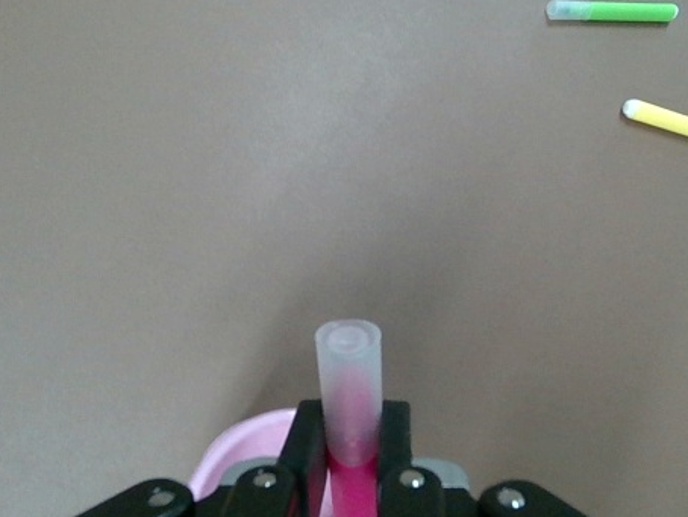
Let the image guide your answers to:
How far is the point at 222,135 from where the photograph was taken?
0.383 m

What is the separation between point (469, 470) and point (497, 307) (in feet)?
0.352

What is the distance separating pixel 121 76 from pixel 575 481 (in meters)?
0.391

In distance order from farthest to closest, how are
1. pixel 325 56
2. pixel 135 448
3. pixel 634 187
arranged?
pixel 634 187 > pixel 325 56 > pixel 135 448

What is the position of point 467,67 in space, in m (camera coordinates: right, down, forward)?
(0.095, -0.147, 0.441)

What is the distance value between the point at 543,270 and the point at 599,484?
14.7 cm

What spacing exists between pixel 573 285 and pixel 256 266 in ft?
0.736

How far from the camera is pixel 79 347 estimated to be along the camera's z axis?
33.5 cm

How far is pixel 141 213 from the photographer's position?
0.360 m

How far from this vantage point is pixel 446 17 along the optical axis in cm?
44.8

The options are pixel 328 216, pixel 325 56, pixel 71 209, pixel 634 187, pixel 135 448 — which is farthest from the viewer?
pixel 634 187

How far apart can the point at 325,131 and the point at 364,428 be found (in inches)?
11.10

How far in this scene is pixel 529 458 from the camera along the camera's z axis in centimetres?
37.4

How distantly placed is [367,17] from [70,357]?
0.303 metres

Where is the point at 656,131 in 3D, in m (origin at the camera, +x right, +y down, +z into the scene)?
(0.263, -0.107, 0.469)

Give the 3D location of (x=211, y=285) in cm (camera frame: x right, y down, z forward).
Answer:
(-7.9, 1.6, 35.8)

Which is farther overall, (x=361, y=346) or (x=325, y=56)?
(x=325, y=56)

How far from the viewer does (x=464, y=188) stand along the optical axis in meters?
0.414

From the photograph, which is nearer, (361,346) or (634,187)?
(361,346)

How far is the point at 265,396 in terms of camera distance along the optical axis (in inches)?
13.75

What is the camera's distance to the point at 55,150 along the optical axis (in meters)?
0.358

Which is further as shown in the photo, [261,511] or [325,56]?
[325,56]

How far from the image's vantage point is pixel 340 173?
0.395 metres
